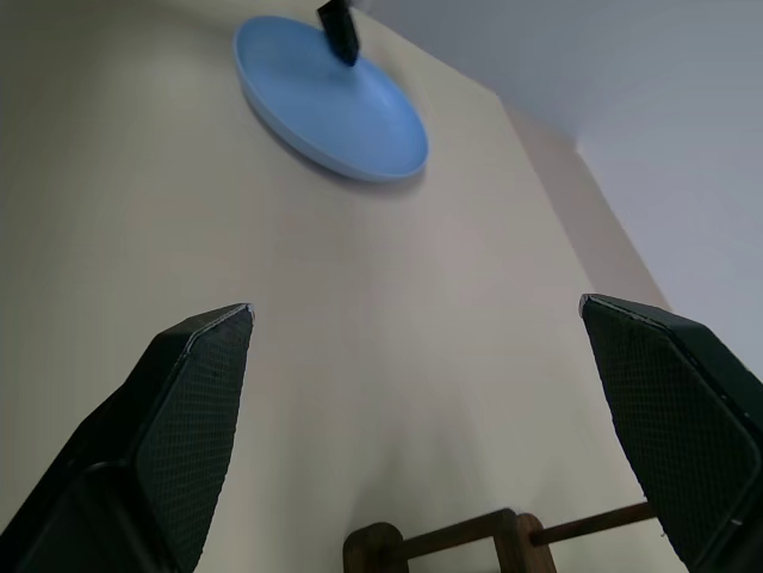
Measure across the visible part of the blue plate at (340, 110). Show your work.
Real size: about 18.7 cm
Edges: (234, 39), (422, 165)
Apparent size = sqrt((422 - 234)^2 + (165 - 39)^2) = 226 px
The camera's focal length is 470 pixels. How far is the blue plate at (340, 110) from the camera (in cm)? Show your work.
Depth = focal length * real size / apparent size = 470 * 18.7 / 226 = 38.9 cm
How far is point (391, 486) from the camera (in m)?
0.26
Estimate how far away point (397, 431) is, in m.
0.28
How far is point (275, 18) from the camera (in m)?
0.41
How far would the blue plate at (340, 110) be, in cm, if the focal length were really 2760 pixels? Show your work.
Depth = focal length * real size / apparent size = 2760 * 18.7 / 226 = 228.4 cm
